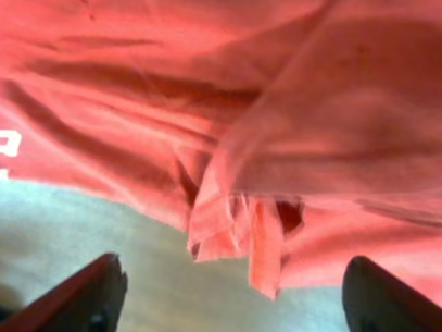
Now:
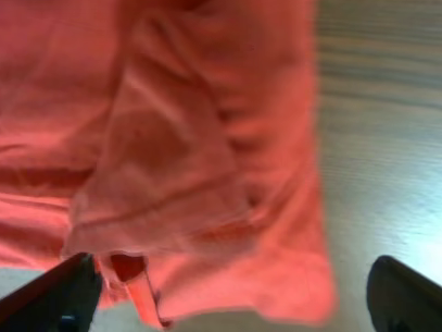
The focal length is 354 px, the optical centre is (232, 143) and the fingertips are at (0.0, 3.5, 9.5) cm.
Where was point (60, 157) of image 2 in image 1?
[206, 67]
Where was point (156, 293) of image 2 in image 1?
[286, 255]
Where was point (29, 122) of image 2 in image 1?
[196, 10]
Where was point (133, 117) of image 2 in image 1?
[367, 26]
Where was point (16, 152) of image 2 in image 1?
[148, 51]
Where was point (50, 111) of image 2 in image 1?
[231, 0]
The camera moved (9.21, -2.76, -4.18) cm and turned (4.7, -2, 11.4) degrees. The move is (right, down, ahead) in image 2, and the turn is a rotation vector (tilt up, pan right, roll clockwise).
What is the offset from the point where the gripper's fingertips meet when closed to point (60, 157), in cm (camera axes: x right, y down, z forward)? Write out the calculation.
Match in image 1: (206, 67)
Lens distortion: small
With the camera's turn undone = (206, 67) rotated by (-4.7, 2, -11.4) degrees = (207, 102)
Shift in x = 207 − 60 = 147 px
Pixels from centre = 207 − 232 = -25 px
Depth = (focal length × move right − pixels from centre × move ahead) / shift = (354 × 9.21 − (-25) × (-4.18)) / 147 = (3260.34 − 104.5) / 147 = 3155.84 / 147 = 21.5 cm
Right of the camera ≈ -10.6 cm
Down from the camera ≈ 0.8 cm
From the fingertips = (right, down, depth) − fingertips = (-10.6, 0.8, 21.5) − (0.0, 3.5, 9.5) = (-10.6, -2.7, 12.0) cm
Between the fingers? no
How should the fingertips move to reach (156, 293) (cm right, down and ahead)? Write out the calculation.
Match in image 1: (286, 255)
Lens distortion: small
With the camera's turn undone = (286, 255) rotated by (-4.7, 2, -11.4) degrees = (325, 274)
Shift in x = 325 − 156 = 169 px
Pixels from centre = 325 − 232 = 93 px
Depth = (focal length × move right − pixels from centre × move ahead) / shift = (354 × 9.21 − 93 × (-4.18)) / 169 = (3260.34 − (-388.74)) / 169 = 3649.08 / 169 = 21.6 cm
Right of the camera = (x − centre x) × depth / focal length = (156 − 232) × 21.6 / 354 = -4.6 cm
Down from the camera = (y − centre y) × depth / focal length = (293 − 143) × 21.6 / 354 = 9.2 cm
From the fingertips = (right, down, depth) − fingertips = (-4.6, 9.2, 21.6) − (0.0, 3.5, 9.5) = (-4.6, 5.7, 12.1) cm
Between the fingers? no
